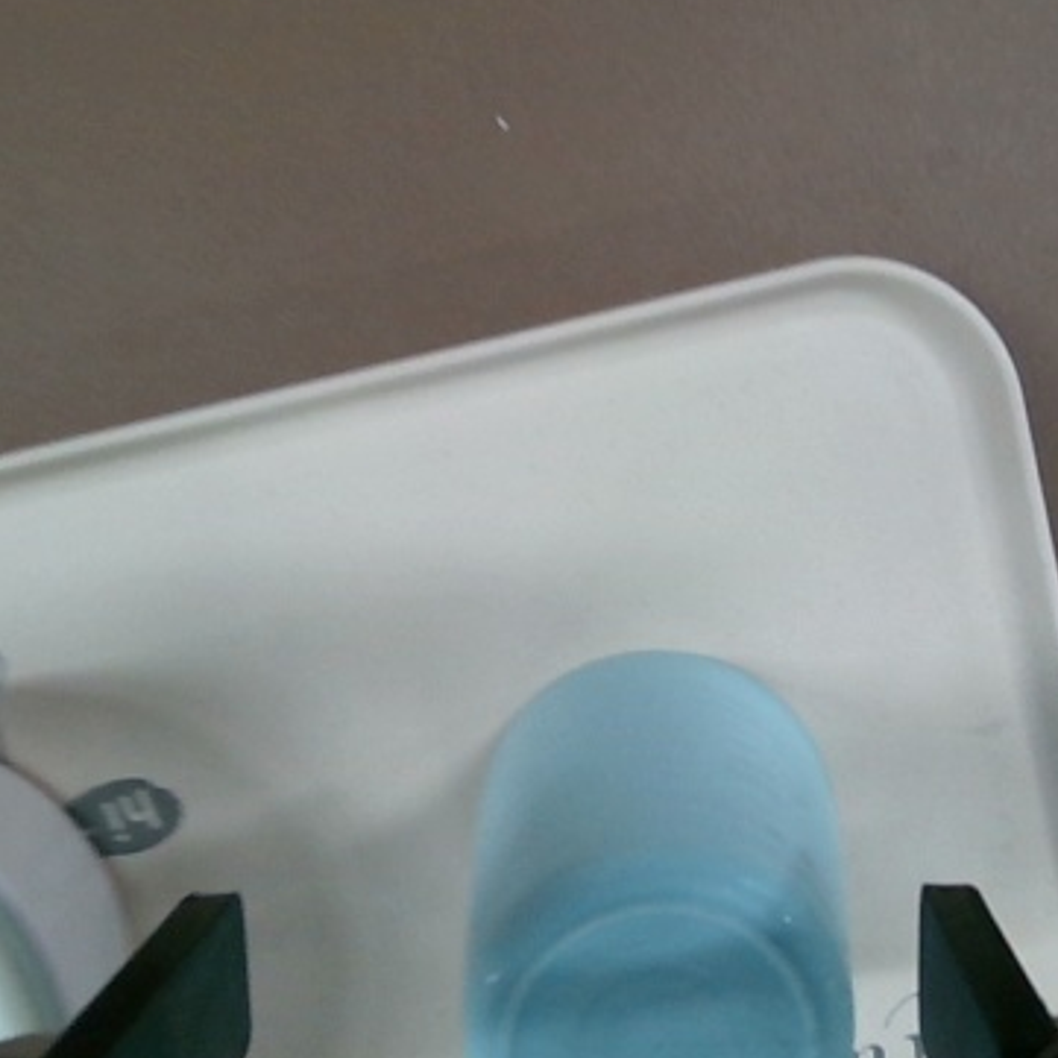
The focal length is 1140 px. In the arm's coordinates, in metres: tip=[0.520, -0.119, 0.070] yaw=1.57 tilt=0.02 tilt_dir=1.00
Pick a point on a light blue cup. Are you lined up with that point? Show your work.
Light blue cup: pixel (660, 980)
Where the gripper would land: (588, 911)
Error right in the image ≈ 0.010 m
Error up in the image ≈ -0.001 m
Image right, in the arm's axes = (cos(yaw), sin(yaw)) = (cos(1.57), sin(1.57)) = (0.001, 1.000)
Image up, in the arm's axes = (-sin(yaw), cos(yaw)) = (-1.000, 0.001)
Move = error right · image right + error up · image up = 0.010 · (0.001, 1.000) + (-0.001) · (-1.000, 0.001) = (0.001, 0.010) m
Target = tip + move = (0.520, -0.119) + (0.001, 0.010) = (0.521, -0.109) m
Distance to move = √(0.001² + 0.010²) = 0.010 m
Lined up (within 0.02 m)? 0.010 < 0.02, so yes
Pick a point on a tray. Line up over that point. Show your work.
Tray: pixel (262, 616)
Where the gripper would land: (588, 911)
Error right in the image ≈ -0.070 m
Error up in the image ≈ 0.029 m
Image right, in the arm's axes = (cos(yaw), sin(yaw)) = (cos(1.57), sin(1.57)) = (0.001, 1.000)
Image up, in the arm's axes = (-sin(yaw), cos(yaw)) = (-1.000, 0.001)
Move = error right · image right + error up · image up = -0.070 · (0.001, 1.000) + 0.029 · (-1.000, 0.001) = (-0.029, -0.070) m
Target = tip + move = (0.520, -0.119) + (-0.029, -0.070) = (0.491, -0.189) m
Distance to move = √((-0.029)² + (-0.070)²) = 0.076 m
Already lined up (within 0.02 m)? 0.076 ≥ 0.02, so no
